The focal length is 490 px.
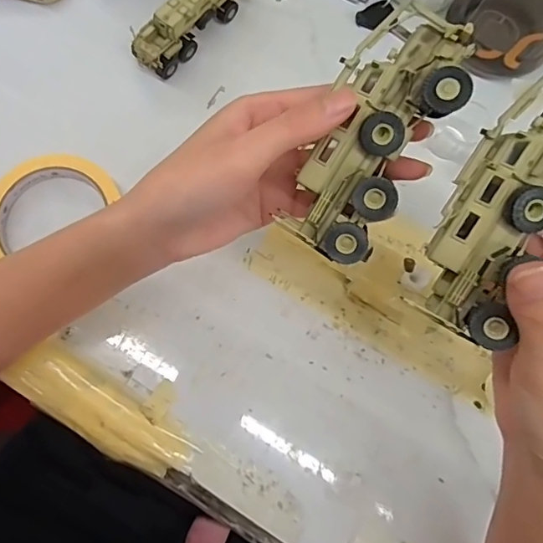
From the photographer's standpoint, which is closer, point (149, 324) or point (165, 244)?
point (165, 244)

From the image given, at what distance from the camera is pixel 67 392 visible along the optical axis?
32.2 centimetres

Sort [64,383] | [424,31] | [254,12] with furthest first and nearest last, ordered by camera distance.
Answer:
1. [254,12]
2. [64,383]
3. [424,31]

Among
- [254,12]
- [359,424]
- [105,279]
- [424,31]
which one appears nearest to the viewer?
[424,31]

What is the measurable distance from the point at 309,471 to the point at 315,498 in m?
0.01

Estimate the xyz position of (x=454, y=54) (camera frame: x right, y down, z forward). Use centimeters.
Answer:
(7.6, -9.2, 21.0)

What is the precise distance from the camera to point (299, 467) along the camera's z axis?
0.34m

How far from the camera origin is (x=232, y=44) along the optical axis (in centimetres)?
39.9

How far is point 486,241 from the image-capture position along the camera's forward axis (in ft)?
0.72

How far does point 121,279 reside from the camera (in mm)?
255

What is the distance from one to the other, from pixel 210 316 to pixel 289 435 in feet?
0.30

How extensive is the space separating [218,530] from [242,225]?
1.040ft

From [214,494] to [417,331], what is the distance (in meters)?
0.17

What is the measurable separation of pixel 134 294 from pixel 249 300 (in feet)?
0.27

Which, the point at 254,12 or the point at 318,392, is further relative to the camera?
the point at 254,12

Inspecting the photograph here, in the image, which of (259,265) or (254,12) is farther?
(254,12)

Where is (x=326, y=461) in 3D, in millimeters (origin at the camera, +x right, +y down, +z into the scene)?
(32, 120, 347)

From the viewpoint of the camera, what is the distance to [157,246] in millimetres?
234

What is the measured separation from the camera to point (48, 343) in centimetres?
32.6

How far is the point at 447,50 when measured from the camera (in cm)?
20.8

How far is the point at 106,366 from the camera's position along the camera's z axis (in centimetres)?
33.1

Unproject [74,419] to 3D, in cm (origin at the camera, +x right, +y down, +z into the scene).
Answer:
(-13.0, 9.5, 32.1)
